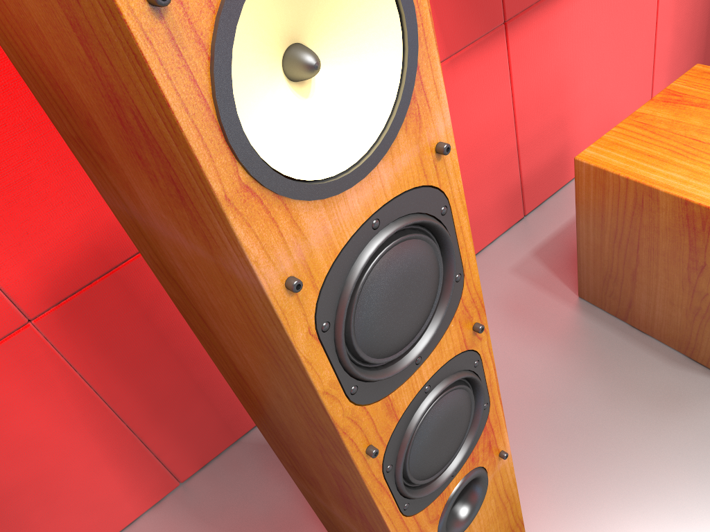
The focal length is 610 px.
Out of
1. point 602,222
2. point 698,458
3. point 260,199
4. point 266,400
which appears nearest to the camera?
point 260,199

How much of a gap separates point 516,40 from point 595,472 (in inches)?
32.9

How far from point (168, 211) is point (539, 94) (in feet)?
3.71

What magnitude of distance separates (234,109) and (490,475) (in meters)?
0.62

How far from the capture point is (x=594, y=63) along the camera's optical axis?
143 cm

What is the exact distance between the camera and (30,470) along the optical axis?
1.01 metres

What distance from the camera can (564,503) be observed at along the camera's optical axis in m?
1.01

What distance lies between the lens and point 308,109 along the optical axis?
0.40 m

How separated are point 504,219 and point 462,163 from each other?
0.25 meters

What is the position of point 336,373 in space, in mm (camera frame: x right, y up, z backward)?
(-14, -84, -478)

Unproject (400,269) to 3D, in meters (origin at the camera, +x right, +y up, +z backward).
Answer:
(0.04, 0.00, -0.48)

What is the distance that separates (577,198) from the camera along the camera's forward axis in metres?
1.13

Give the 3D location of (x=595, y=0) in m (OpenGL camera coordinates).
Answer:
(0.52, 0.58, -1.34)

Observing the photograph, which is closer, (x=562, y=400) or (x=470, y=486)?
(x=470, y=486)

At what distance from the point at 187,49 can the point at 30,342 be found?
30.1 inches

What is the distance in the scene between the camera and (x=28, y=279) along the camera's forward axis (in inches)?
34.4

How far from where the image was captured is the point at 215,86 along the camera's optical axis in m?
0.32

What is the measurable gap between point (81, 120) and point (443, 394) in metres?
0.41

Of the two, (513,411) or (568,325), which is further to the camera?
(568,325)

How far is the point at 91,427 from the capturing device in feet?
3.42

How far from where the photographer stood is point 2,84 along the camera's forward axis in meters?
0.75

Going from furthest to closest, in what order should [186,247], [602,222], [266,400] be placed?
[602,222]
[266,400]
[186,247]

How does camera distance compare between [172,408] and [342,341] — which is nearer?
[342,341]
